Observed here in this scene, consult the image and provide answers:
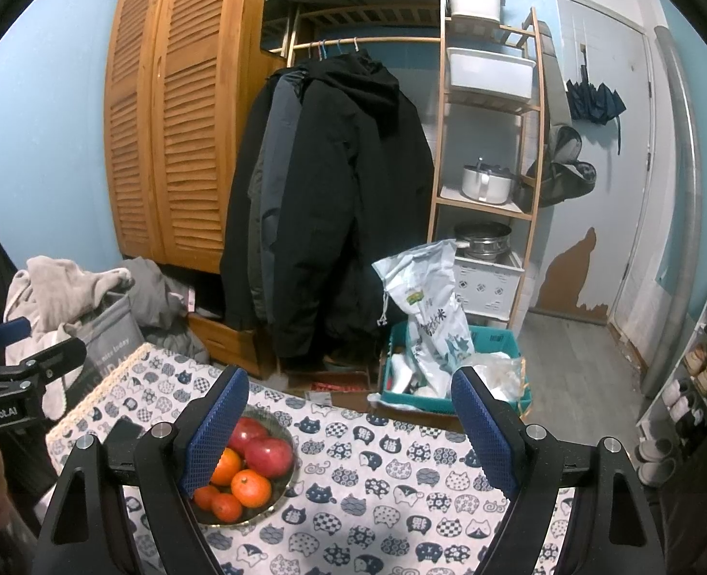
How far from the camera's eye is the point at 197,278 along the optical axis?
1.106 meters

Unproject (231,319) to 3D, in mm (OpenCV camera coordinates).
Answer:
(-350, 91, 803)

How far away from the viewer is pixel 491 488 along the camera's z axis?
1.228ft

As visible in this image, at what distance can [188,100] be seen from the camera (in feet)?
2.118

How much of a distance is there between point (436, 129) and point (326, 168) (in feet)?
1.853

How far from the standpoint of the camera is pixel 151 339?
2.785 feet

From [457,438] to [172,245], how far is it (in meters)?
1.019

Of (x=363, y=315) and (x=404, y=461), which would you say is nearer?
(x=404, y=461)

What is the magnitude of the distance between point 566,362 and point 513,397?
0.925 m

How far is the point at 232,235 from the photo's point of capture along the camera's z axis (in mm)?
718

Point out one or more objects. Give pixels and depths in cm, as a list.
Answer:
- bowl (286, 443): 38.7 cm

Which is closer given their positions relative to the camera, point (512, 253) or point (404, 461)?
point (404, 461)

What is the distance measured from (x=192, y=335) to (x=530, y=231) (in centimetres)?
120.9

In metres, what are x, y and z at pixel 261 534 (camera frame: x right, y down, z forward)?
(-0.132, 0.354, 0.304)

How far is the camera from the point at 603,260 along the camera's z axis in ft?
4.215

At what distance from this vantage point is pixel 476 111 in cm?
84.8

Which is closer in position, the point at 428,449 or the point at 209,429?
the point at 209,429

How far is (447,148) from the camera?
3.084 ft
